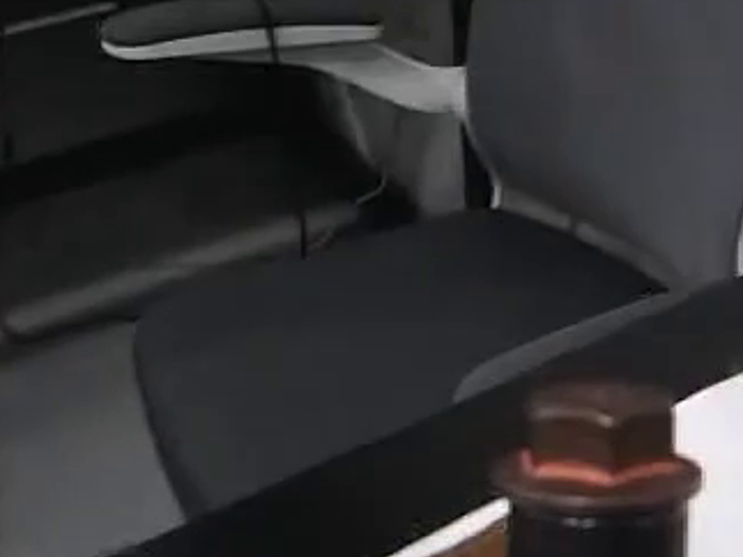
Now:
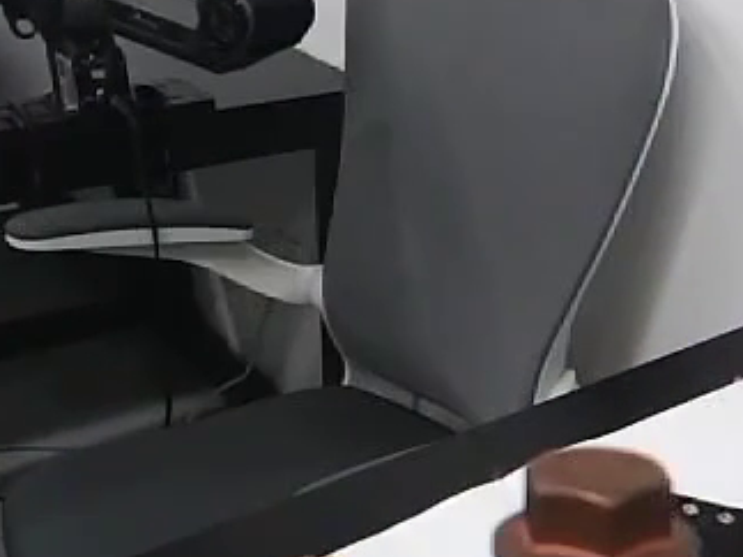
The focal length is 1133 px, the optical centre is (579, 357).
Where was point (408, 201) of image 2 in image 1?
out of view
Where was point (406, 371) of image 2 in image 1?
[568, 195]
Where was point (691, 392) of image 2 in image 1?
out of view
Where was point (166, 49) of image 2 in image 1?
out of view
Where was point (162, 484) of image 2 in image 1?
[299, 330]
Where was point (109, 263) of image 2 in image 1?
[228, 63]
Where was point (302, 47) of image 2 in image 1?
out of view
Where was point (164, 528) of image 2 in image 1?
[305, 383]
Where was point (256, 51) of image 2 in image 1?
out of view
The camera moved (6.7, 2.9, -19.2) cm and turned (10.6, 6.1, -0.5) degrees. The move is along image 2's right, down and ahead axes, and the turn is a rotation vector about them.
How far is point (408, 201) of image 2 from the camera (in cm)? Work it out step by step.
In image 1: out of view, so can't triangulate
Estimated depth: about 118.9 cm
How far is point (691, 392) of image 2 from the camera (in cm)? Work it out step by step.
In image 1: out of view, so can't triangulate
Estimated depth: about 83.4 cm
